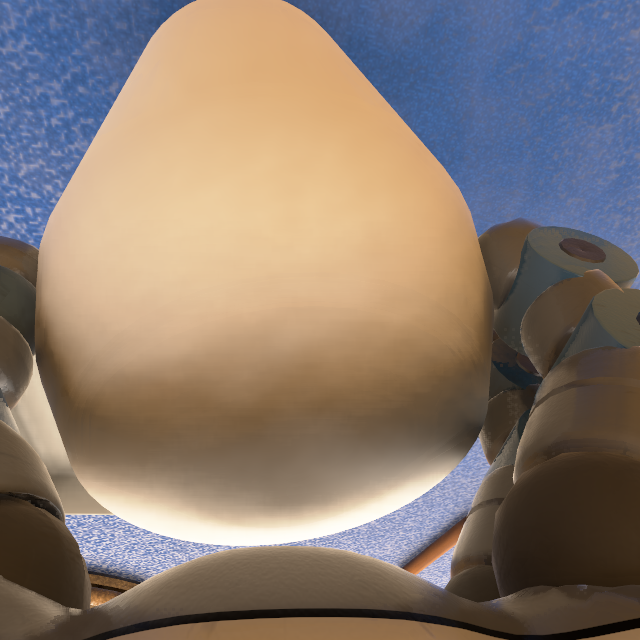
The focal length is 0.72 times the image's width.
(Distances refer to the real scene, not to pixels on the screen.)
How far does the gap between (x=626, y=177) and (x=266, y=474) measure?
35.3 cm

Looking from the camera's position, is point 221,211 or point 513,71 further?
point 513,71

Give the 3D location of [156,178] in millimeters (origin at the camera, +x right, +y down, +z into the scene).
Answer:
(-27, -23, 76)

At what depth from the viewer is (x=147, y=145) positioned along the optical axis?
3.22 inches

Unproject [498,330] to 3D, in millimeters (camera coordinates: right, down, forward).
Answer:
(39, 2, 102)

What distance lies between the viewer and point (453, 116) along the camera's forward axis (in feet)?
0.964

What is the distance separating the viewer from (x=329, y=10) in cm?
25.6

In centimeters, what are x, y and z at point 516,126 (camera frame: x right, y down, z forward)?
(12.6, -12.4, 29.9)

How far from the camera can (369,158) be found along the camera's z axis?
82 millimetres

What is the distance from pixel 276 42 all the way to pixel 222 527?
0.120 meters

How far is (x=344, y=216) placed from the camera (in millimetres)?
73

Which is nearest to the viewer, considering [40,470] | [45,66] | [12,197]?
[40,470]

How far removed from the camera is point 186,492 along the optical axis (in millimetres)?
85

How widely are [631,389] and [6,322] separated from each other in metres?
0.100

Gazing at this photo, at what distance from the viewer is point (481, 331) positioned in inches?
3.40

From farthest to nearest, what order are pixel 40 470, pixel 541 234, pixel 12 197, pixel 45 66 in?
pixel 12 197 → pixel 45 66 → pixel 541 234 → pixel 40 470

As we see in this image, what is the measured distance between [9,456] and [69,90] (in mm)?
285

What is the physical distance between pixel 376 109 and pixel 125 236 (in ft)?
0.194

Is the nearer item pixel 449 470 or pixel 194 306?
pixel 194 306

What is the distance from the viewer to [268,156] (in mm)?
75

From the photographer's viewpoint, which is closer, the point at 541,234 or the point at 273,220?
the point at 273,220

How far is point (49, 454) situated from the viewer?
49.2cm

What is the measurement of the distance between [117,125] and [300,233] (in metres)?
0.055
